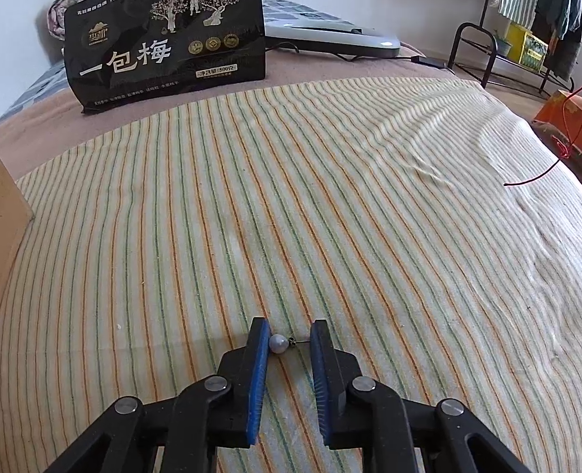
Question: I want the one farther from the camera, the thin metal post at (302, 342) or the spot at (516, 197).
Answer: The spot at (516, 197)

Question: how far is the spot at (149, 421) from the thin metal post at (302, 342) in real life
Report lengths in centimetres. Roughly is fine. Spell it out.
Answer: Seven centimetres

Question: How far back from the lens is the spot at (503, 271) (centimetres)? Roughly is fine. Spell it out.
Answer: Fifteen centimetres

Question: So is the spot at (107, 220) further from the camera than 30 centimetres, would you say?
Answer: No

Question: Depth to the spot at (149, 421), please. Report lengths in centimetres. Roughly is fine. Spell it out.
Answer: Six centimetres

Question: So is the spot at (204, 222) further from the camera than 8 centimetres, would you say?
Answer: Yes

